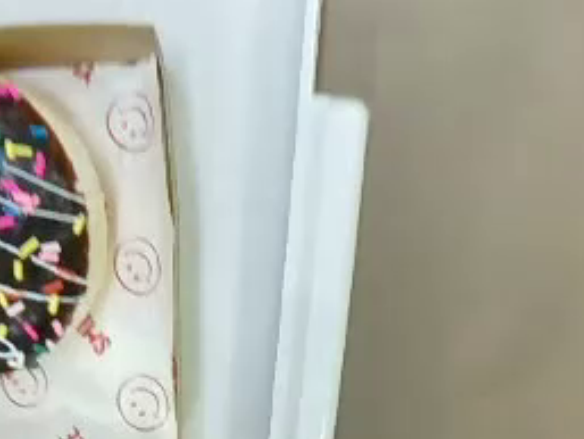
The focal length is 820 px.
**Question:** I'd like the distance from the camera to the spot at pixel x=376, y=110. A rough figure will do. Reply in plain English.
**Answer:** It's about 0.24 m away.

**Question:** Can you measure the spot at pixel x=171, y=128 to the spot at pixel x=55, y=394? A rough figure will do. Reply in plain English.
**Answer:** About 0.10 m.

**Question:** Camera-to-spot at pixel x=55, y=394 range? A rough figure will do. Reply in plain English.
**Answer:** I'd estimate 0.26 m.

**Question:** How far is the spot at pixel x=403, y=303 from me, looking through this camera? A rough figure will do. Reply in plain English.
**Answer:** It's roughly 0.25 m from the lens.

**Question:** How long would a straight line from the spot at pixel x=376, y=110 to the spot at pixel x=339, y=335 be? A rough figure will do. Reply in plain English.
**Answer:** Roughly 0.07 m.

